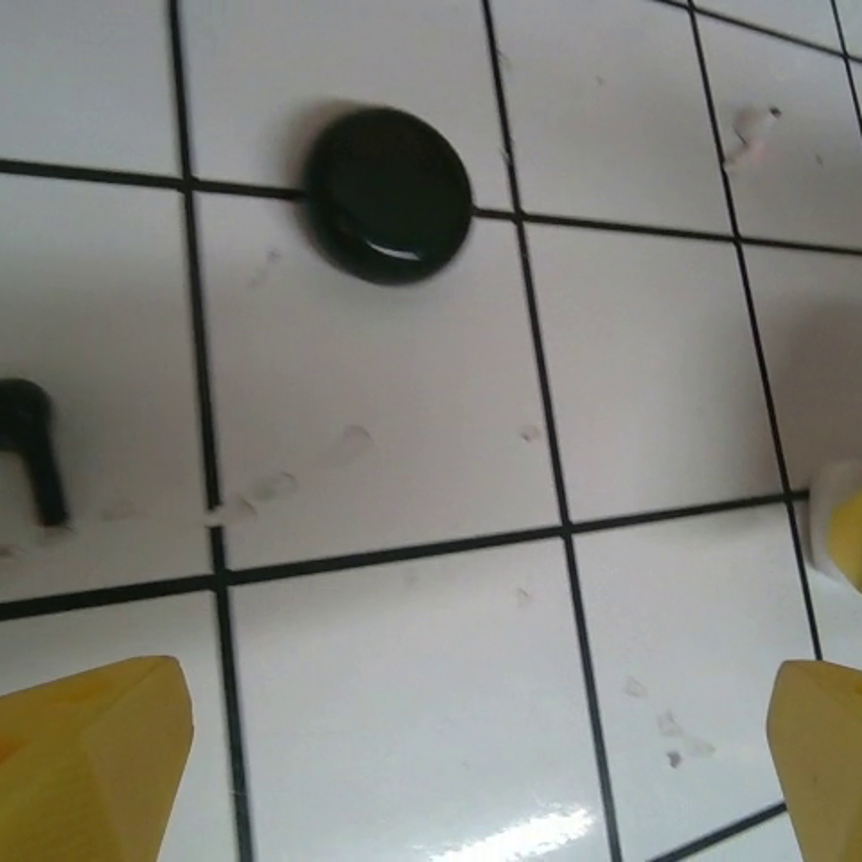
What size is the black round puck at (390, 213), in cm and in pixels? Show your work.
Real size: about 4.8 cm
Opposite edges: (369, 106), (404, 283)
Size in the image = sqrt((404 - 369)^2 + (283 - 106)^2) = 180 px
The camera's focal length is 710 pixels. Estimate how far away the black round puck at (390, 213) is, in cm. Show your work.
Depth = focal length * real size / size in the image = 710 * 4.8 / 180 = 18.9 cm
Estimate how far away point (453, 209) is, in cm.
19.5
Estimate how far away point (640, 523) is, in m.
0.227
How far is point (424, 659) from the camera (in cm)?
18.6
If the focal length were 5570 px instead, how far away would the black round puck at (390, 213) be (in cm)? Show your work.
Depth = focal length * real size / size in the image = 5570 * 4.8 / 180 = 148.5 cm
